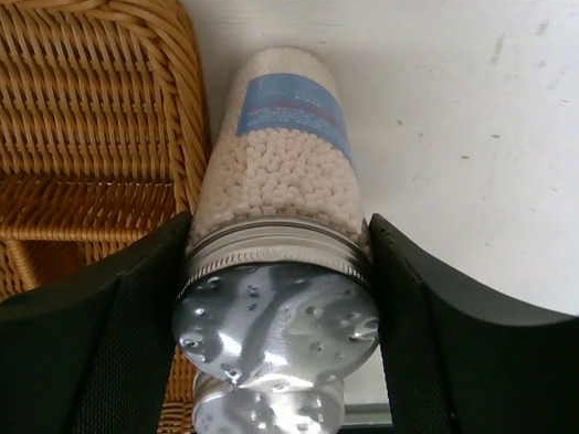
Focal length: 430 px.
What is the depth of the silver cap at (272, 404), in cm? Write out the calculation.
Real size ≈ 5.3 cm
Edge pixels: (195, 404), (343, 404)
Size in pixels = 343 - 195 = 148 px
Depth = focal length × real size / size in pixels = 430 × 5.3 / 148 = 15.4 cm
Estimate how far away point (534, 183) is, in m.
0.289
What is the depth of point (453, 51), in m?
0.235
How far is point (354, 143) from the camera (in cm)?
26.6
